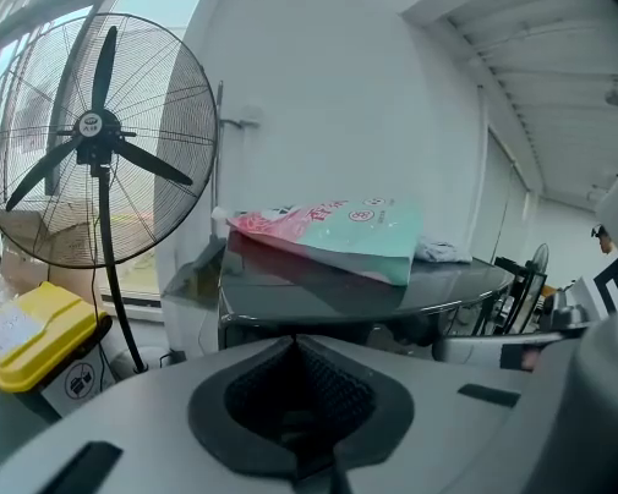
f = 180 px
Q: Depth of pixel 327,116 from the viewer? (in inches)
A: Close to 30 inches.
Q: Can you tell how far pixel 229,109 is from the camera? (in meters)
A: Around 0.61 meters.
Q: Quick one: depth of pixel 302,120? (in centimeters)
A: Its depth is about 73 centimeters.
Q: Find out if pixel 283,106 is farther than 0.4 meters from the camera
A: Yes
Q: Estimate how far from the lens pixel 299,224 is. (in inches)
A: The camera is 8 inches from pixel 299,224.
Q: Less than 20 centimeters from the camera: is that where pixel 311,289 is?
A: Yes
